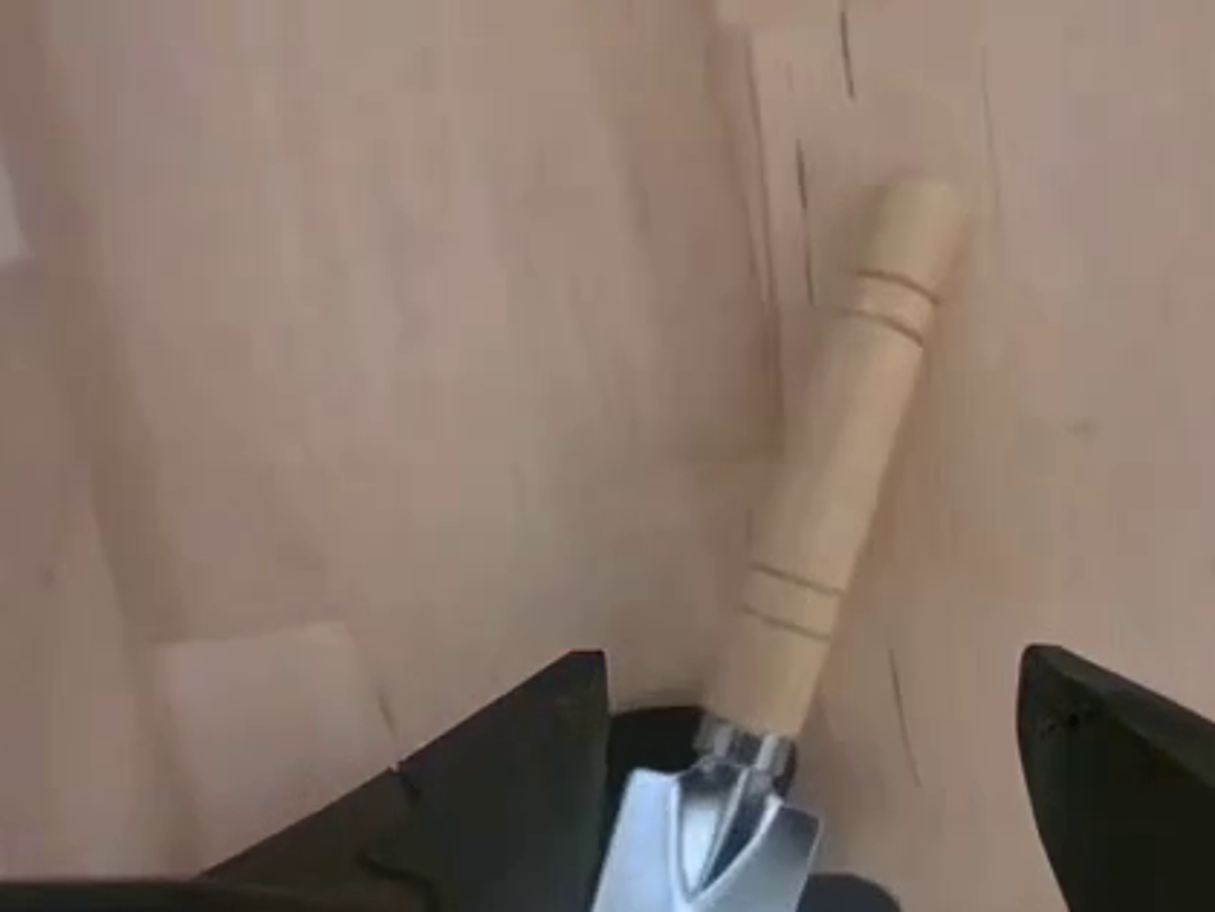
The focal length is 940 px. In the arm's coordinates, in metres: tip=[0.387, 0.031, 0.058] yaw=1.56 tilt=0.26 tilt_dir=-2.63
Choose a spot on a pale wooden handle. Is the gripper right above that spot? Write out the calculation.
Pale wooden handle: at (843, 429)
Spot straight below the gripper: (830, 607)
Offset right in the image ≈ 0.002 m
Offset up in the image ≈ 0.028 m
Image right, in the arm's axes = (cos(yaw), sin(yaw)) = (cos(1.56), sin(1.56)) = (0.011, 1.000)
Image up, in the arm's axes = (-sin(yaw), cos(yaw)) = (-1.000, 0.011)
Move = offset right × image right + offset up × image up = 0.002 × (0.011, 1.000) + 0.028 × (-1.000, 0.011) = (-0.028, 0.002) m
Goal = tip + move = (0.387, 0.031) + (-0.028, 0.002) = (0.359, 0.033) m
Length of the move = √((-0.028)² + 0.002²) = 0.028 m
Lined up (within 0.02 m)? 0.028 ≥ 0.02, so no
